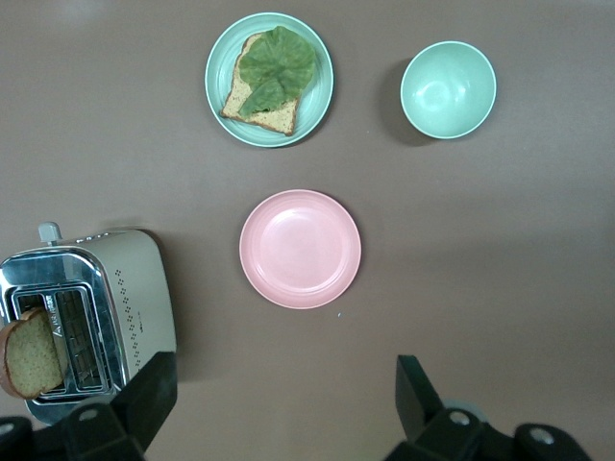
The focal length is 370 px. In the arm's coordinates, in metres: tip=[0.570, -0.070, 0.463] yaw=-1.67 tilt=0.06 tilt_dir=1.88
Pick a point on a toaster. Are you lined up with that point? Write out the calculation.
Toaster: pixel (99, 283)
Where the gripper would land: (320, 240)
Offset right in the image ~ -0.279 m
Offset up in the image ~ -0.032 m
Image right, in the arm's axes = (cos(yaw), sin(yaw)) = (cos(-1.67), sin(-1.67)) = (-0.099, -0.995)
Image up, in the arm's axes = (-sin(yaw), cos(yaw)) = (0.995, -0.099)
Move = offset right * image right + offset up * image up = -0.279 * (-0.099, -0.995) + (-0.032) * (0.995, -0.099) = (-0.004, 0.281) m
Target = tip + move = (0.570, -0.070) + (-0.004, 0.281) = (0.566, 0.211) m
Length of the move = sqrt((-0.004)**2 + 0.281**2) = 0.281 m
Lined up (within 0.02 m)? 0.281 >= 0.02, so no
